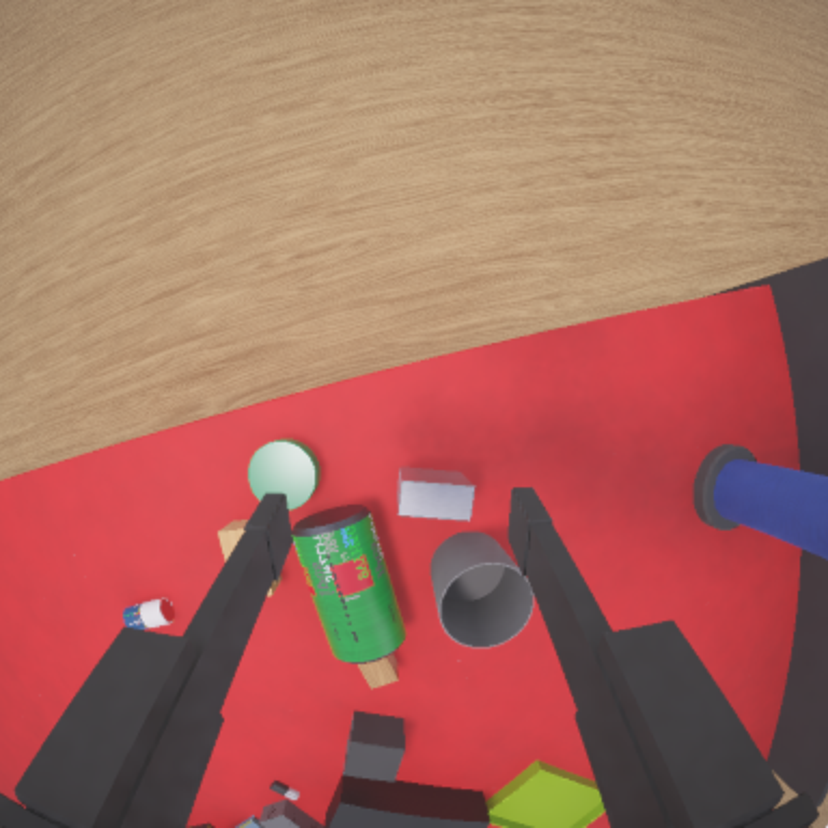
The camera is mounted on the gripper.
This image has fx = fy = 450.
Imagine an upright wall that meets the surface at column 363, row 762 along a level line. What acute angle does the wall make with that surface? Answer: 90°.
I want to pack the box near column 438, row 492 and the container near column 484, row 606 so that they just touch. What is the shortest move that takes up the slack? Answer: 2.8 centimetres.
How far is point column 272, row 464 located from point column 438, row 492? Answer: 13.8 centimetres.
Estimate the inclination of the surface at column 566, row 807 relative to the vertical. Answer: 90°.
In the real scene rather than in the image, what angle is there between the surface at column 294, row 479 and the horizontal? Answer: 0°.
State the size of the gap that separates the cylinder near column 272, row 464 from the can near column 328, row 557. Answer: 1.0 centimetres.
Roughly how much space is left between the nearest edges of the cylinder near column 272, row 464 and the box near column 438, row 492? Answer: 6.7 centimetres.
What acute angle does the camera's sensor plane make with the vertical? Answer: 87°.
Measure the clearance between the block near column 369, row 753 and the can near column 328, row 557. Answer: 9.4 centimetres.
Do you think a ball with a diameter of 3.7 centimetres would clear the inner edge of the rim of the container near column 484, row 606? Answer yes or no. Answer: Yes.
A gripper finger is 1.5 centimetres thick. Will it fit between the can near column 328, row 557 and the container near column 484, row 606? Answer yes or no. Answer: Yes.
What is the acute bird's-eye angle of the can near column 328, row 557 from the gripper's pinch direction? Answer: 77°.
